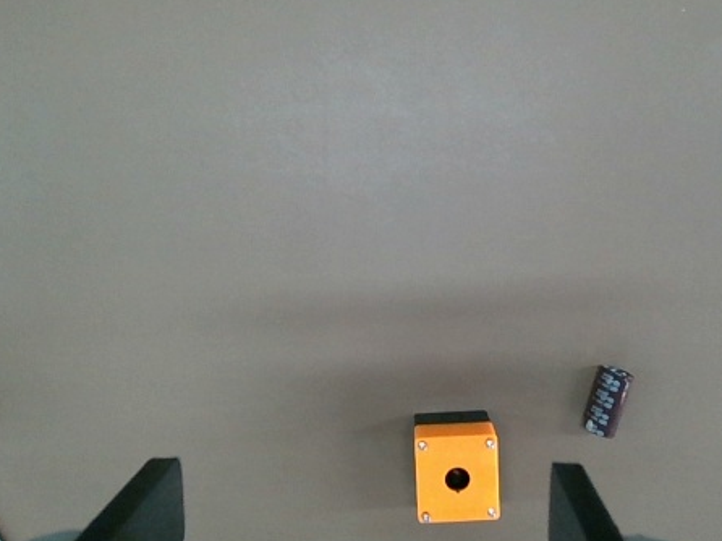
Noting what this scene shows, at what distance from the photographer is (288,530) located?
630 millimetres

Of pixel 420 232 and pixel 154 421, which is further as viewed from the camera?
pixel 154 421

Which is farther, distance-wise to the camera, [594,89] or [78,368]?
[78,368]

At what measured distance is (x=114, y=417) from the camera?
626mm

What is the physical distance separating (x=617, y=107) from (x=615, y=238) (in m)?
0.122

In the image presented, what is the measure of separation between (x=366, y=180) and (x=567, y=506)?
18.65 inches

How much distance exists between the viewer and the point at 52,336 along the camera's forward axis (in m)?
0.620

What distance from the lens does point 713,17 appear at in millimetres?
539

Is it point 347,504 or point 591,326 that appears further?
point 347,504

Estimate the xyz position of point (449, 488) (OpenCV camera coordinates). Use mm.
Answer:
(78, 191, 550)

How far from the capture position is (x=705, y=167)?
1.827 feet

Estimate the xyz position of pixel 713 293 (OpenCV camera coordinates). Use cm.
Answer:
(33.6, 2.3, 57.1)

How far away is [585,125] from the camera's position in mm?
560

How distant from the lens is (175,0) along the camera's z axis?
572 millimetres

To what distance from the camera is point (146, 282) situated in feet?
1.992

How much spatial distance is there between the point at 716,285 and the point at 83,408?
2.028ft

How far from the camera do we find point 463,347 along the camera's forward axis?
594 millimetres

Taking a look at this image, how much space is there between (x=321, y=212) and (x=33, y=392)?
1.075ft

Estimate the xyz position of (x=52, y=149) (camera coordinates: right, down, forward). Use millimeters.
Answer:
(-284, -112, 598)

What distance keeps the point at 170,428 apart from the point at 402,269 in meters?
0.271

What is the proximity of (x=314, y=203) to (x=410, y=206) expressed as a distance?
8.9 centimetres
